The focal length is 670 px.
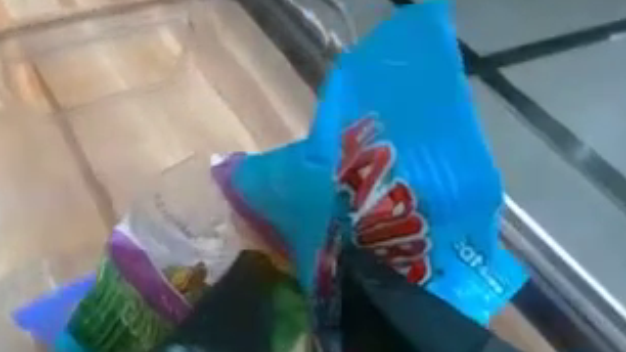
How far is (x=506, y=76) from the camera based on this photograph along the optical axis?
2.051m

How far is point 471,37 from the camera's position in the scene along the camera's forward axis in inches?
85.71

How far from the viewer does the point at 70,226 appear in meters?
0.293

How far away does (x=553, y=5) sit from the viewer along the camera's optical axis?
2388 mm

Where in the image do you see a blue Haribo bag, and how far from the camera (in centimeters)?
(408, 187), 10.7 centimeters

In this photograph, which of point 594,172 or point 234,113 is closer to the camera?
point 234,113

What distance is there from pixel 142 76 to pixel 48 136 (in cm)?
6.9

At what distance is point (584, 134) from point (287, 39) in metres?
1.669

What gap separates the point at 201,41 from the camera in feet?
1.335

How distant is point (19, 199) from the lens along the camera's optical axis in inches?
11.82

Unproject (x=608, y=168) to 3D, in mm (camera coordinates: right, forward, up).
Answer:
(761, 1791, 19)

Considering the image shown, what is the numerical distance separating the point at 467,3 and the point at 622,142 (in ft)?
2.467

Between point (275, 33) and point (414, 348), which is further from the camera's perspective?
point (275, 33)

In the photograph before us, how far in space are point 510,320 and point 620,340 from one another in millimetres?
41

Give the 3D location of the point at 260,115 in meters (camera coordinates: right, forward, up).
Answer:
(-0.029, 0.361, 0.033)

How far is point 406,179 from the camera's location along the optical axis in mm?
107

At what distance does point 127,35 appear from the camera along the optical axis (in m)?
0.406

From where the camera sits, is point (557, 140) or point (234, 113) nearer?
point (234, 113)
